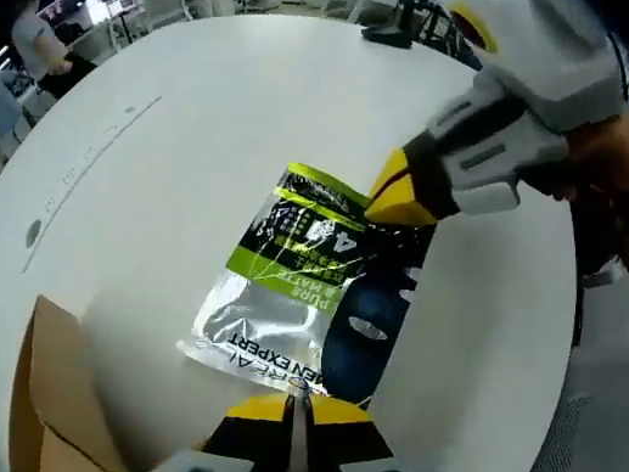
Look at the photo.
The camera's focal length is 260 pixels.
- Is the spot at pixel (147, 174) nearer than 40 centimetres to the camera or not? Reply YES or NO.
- YES
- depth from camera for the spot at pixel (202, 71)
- 29.9 centimetres
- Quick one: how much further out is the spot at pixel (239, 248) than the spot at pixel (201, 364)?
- 3.4 centimetres
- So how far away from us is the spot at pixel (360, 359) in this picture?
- 13.5 centimetres
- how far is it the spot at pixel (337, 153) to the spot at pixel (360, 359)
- 16.1 centimetres
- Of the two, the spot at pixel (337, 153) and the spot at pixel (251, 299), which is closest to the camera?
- the spot at pixel (251, 299)
